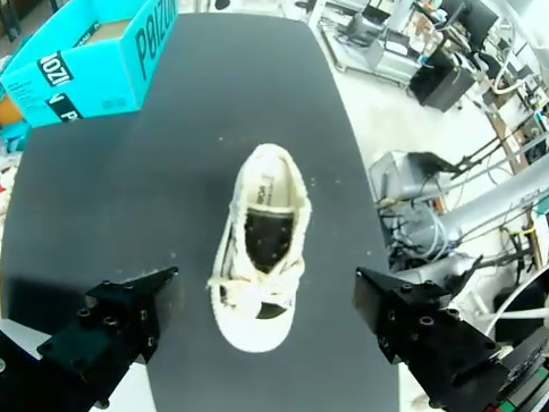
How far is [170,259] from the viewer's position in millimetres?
289

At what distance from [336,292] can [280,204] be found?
0.150m

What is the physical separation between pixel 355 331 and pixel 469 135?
2795 mm

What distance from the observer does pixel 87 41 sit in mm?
377

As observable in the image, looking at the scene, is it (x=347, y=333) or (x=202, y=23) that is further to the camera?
(x=202, y=23)

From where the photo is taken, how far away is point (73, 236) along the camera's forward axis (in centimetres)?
25.8

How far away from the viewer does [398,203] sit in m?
1.036

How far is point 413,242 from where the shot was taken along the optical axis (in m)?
1.023

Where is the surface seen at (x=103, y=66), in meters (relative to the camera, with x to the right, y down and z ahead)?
(-0.246, -0.198, 0.237)

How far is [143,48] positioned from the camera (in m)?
0.298

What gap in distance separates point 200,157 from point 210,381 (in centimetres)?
32.3

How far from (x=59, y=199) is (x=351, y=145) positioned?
519 mm

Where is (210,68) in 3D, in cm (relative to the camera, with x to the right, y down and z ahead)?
(-12.9, -27.8, 41.9)

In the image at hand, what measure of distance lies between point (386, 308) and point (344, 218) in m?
0.296

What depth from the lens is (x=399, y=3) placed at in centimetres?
127.1

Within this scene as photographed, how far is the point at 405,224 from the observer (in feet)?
3.433

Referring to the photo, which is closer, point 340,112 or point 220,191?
point 220,191

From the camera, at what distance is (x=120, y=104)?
32.1 cm

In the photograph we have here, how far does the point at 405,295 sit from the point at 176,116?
15.94 inches

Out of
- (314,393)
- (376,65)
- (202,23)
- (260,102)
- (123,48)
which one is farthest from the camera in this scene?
(376,65)

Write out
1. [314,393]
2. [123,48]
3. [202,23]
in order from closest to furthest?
[123,48], [314,393], [202,23]

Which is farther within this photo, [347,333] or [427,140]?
[427,140]

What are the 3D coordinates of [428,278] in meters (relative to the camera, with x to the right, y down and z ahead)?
(0.669, 0.326, 0.860)
